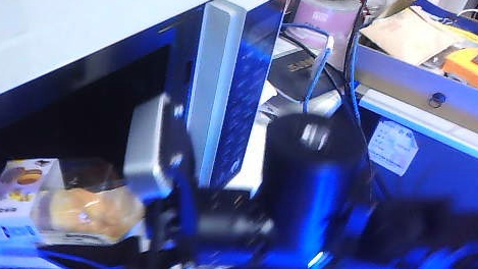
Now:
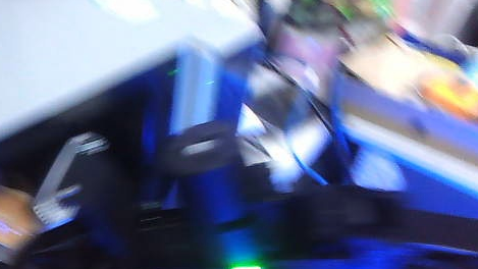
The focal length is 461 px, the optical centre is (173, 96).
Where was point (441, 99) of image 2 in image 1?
[465, 73]
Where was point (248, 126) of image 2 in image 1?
[265, 96]
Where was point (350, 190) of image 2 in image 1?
moved
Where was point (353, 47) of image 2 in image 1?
[373, 18]
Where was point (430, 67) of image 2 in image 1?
[455, 42]
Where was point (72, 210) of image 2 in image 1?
moved
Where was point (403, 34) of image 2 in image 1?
[426, 7]
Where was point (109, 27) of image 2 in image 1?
out of view
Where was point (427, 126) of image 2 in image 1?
[451, 103]
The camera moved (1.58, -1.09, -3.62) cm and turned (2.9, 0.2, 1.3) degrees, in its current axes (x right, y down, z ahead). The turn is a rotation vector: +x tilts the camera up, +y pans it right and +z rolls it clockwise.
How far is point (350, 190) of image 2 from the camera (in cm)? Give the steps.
In image 1: it moved, so can't triangulate
Depth by eye ~ 29.5 cm
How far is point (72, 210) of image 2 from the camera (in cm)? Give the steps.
In image 1: it moved, so can't triangulate
Depth by eye ~ 31.9 cm
